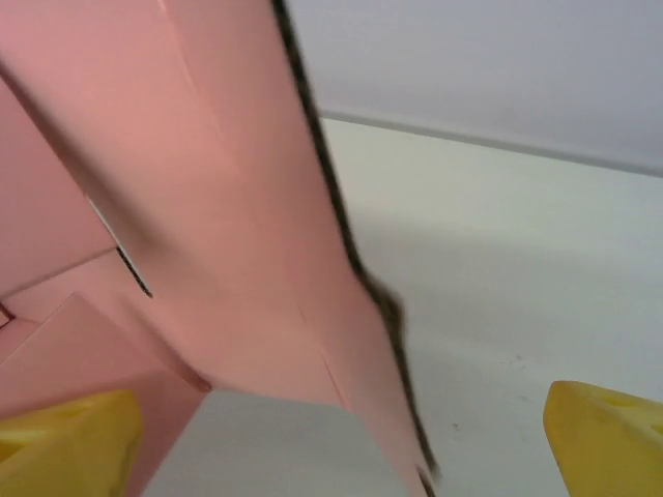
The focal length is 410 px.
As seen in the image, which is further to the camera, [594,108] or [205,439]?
[594,108]

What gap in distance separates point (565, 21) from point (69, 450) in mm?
453

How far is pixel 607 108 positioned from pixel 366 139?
0.248 metres

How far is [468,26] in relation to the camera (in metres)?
0.392

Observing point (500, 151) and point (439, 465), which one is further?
point (500, 151)

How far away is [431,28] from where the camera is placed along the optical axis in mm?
407

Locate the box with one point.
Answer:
[238, 207]

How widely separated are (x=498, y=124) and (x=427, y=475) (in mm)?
366

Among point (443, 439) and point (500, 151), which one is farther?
point (500, 151)

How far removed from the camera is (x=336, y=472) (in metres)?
0.249

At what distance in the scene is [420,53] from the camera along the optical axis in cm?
42.8

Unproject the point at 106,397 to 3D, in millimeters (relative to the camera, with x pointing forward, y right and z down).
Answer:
(86, -49, 32)

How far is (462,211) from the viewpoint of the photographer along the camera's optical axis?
40.0 centimetres

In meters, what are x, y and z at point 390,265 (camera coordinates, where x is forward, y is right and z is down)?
(0.356, 0.049, 0.015)

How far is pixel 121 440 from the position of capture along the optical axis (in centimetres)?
8.8

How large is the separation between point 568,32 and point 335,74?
24.2 cm

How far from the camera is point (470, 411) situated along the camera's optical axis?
0.272m

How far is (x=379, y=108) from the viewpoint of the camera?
0.491m
